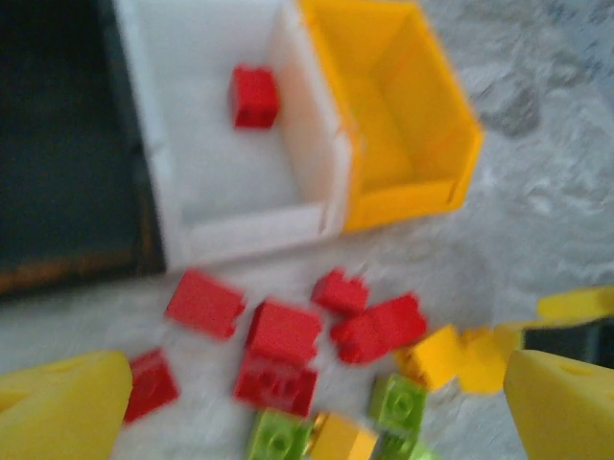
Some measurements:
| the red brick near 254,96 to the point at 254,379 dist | 20 cm. |
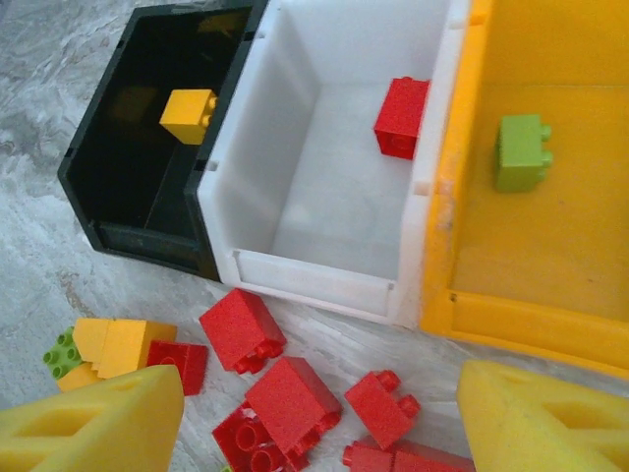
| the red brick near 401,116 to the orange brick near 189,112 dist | 16 cm. |
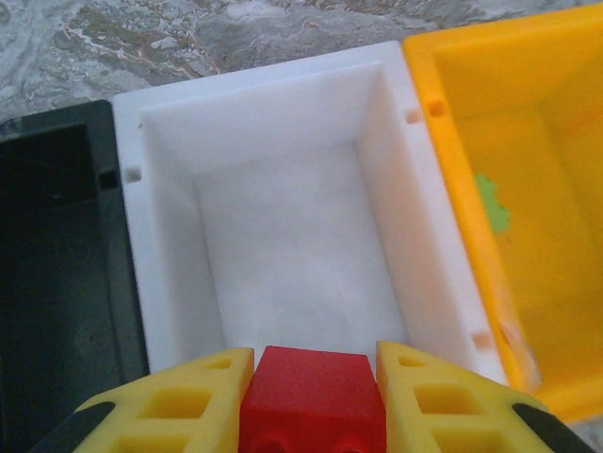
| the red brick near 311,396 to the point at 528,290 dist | 19 cm. |
